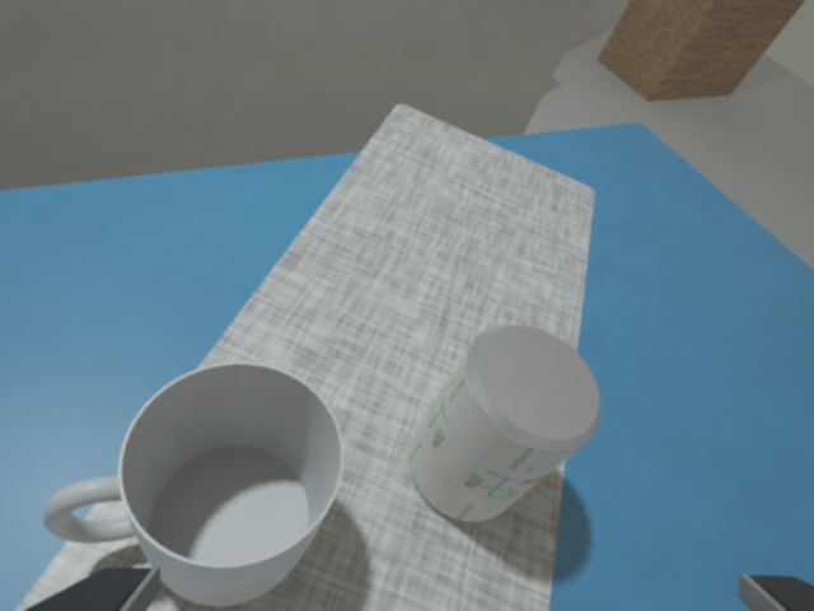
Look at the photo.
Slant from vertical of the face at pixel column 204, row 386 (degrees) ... 0°
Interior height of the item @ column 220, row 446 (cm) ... 8.5 cm
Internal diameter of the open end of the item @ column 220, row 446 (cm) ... 8.7 cm
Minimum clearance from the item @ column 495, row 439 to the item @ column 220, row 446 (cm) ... 6.1 cm
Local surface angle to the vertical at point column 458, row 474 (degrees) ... 0°
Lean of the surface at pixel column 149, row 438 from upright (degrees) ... 1°
